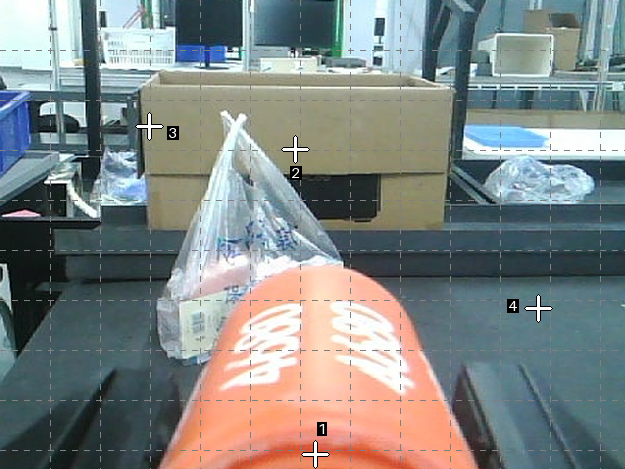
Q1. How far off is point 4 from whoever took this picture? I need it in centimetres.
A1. 94.5 centimeters, roughly.

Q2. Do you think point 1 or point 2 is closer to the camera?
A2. That would be point 1.

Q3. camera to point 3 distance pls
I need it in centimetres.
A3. I'd estimate 90.7 centimeters.

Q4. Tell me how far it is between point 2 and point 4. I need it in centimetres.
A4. 40.1 centimeters or so.

